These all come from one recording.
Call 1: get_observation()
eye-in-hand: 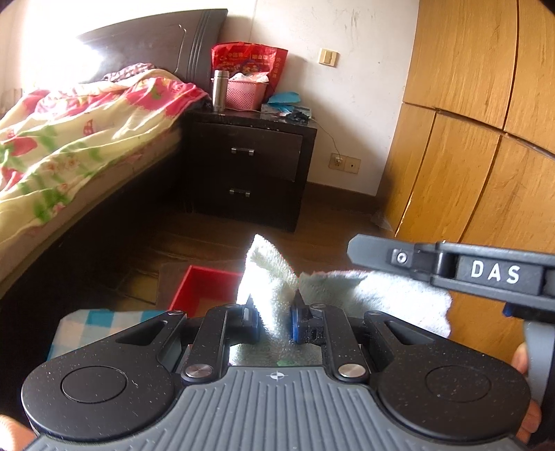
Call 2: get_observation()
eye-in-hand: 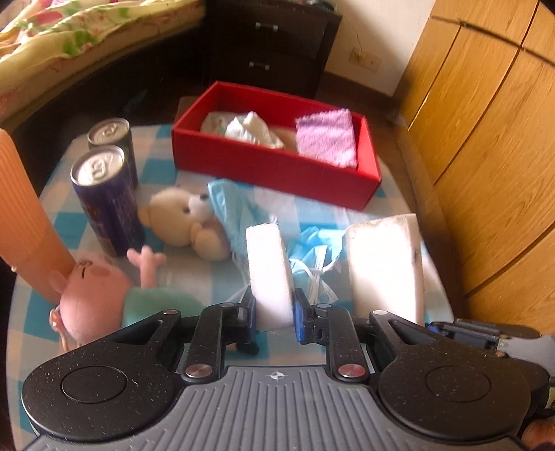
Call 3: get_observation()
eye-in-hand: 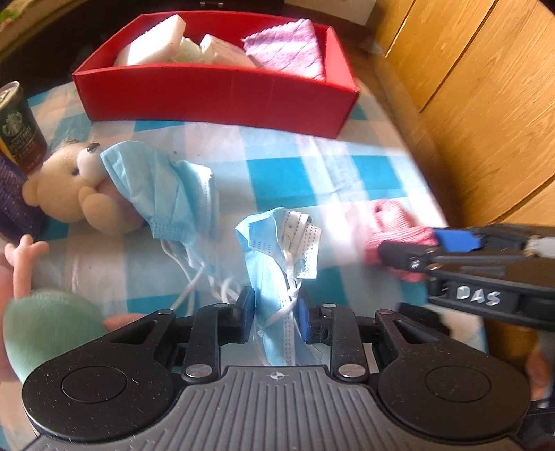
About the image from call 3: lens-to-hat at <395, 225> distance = 18.2 cm
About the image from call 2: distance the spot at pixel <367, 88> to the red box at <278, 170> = 130.5 cm
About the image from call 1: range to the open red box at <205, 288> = 46.3 cm
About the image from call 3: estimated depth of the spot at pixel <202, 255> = 17.7 cm
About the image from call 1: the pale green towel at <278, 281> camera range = 13.1 cm
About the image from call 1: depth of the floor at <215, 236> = 109.8 cm
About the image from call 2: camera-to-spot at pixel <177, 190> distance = 26.2 cm
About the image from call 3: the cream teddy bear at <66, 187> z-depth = 13.4 cm
